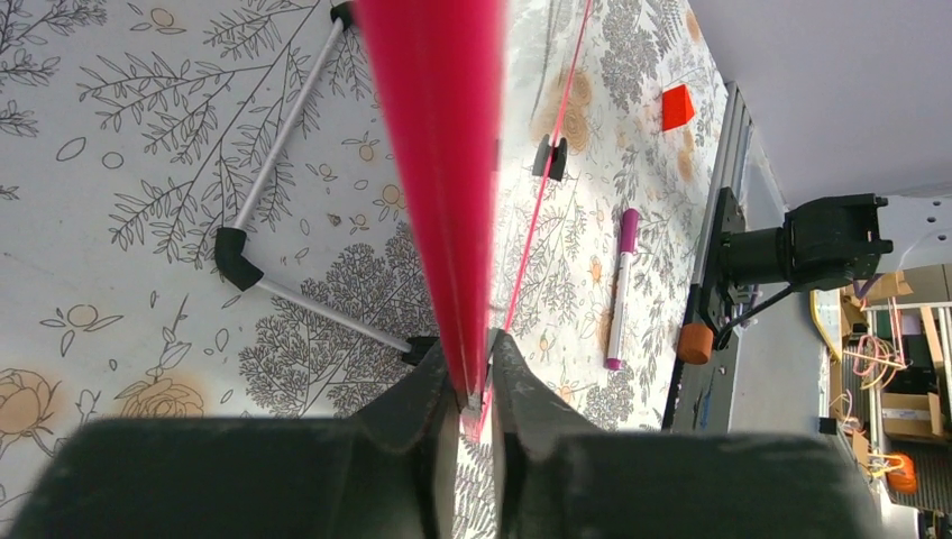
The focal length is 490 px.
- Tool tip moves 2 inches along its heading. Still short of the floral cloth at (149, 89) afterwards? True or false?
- true
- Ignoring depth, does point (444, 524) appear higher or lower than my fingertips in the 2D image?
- lower
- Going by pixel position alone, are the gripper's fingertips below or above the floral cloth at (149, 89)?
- below
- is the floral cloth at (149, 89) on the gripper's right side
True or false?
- false
